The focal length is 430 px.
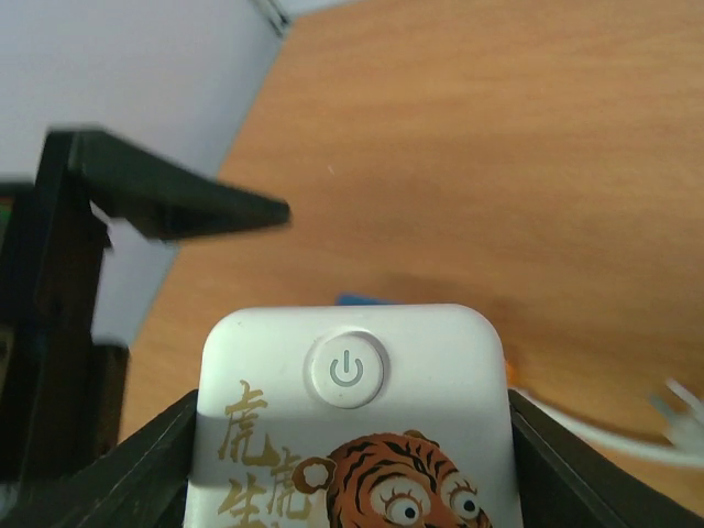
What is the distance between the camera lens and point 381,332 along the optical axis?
0.083m

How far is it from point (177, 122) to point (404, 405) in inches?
26.05

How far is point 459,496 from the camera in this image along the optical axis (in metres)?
0.072

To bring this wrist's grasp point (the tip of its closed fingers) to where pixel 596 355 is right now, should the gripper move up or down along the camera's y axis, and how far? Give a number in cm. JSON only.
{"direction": "down", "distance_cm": 3.0}

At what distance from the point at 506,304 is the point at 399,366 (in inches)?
10.99

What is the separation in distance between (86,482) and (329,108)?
0.546 m

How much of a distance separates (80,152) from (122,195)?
0.77 inches

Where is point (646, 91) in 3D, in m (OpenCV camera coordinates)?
(0.248, -0.141, 0.356)

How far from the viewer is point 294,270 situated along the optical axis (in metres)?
0.459

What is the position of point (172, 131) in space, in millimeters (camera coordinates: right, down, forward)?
(-260, -190, 633)

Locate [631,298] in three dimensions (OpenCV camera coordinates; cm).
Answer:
(19.4, 2.6, 29.4)

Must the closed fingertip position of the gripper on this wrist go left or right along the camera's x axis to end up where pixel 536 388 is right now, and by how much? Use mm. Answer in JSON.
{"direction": "right", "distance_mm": 129}

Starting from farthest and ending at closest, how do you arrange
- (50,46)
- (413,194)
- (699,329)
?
1. (50,46)
2. (413,194)
3. (699,329)

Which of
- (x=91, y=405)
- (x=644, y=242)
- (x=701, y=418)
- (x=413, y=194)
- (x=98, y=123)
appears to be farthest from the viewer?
(x=98, y=123)

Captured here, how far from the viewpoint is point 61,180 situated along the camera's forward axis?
14.8cm

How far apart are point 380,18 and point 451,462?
63.8cm

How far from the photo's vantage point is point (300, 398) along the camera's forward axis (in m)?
0.078

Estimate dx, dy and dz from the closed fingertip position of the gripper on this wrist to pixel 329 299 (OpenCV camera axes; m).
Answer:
(-0.019, 0.004, 0.325)

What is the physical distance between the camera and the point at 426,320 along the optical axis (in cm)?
8.4

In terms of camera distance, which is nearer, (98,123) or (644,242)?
(644,242)

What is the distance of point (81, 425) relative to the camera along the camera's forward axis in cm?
16.5

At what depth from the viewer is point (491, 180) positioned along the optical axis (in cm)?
39.1

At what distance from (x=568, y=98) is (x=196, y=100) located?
1.711 ft

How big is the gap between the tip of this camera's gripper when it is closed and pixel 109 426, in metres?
0.128

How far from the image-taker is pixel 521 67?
43.1 cm

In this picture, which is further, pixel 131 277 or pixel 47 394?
pixel 131 277

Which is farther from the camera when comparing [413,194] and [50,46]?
[50,46]
